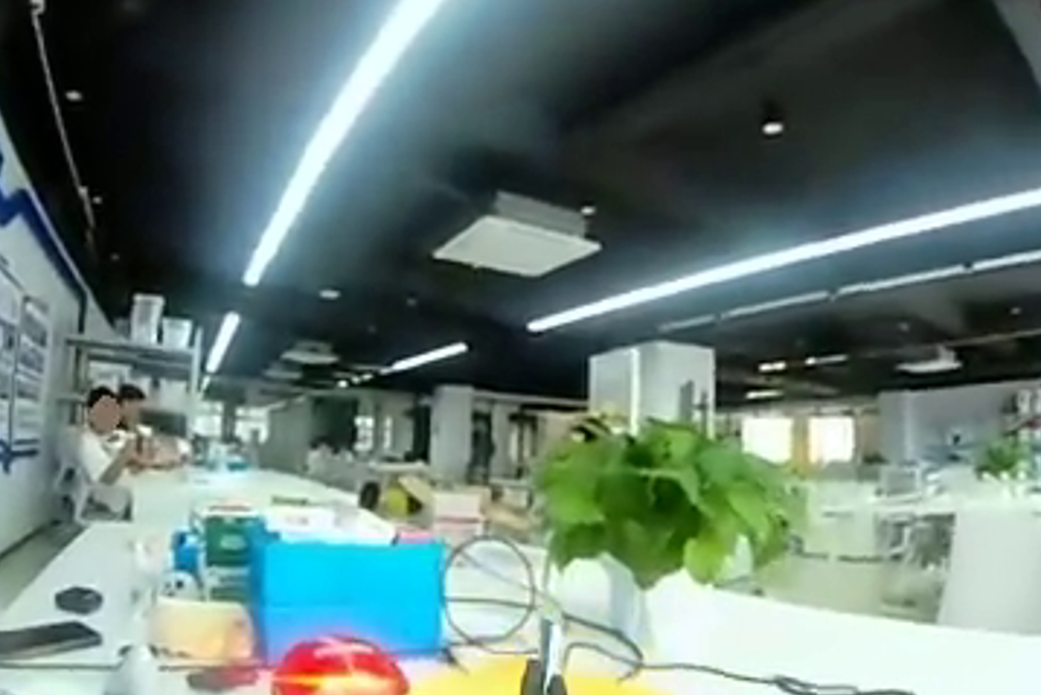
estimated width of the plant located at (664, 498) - 187 millimetres.
